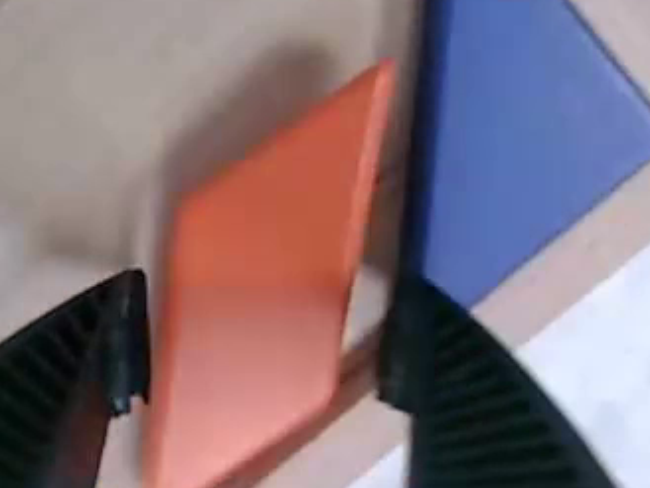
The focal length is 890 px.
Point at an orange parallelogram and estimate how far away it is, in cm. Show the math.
Pixel: (267, 238)
Opposite edges: (168, 274), (346, 308)
Size in pixels = √((346 − 168)² + (308 − 274)²) = 181 px
True size ≈ 2.6 cm
Distance from the camera = focal length × true size ÷ size in pixels = 890 × 2.6 ÷ 181 = 12.8 cm
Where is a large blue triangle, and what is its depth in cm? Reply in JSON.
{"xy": [534, 125], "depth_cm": 12.6}
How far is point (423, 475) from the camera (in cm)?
8.8
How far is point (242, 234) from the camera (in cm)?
12.4
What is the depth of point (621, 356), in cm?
13.7
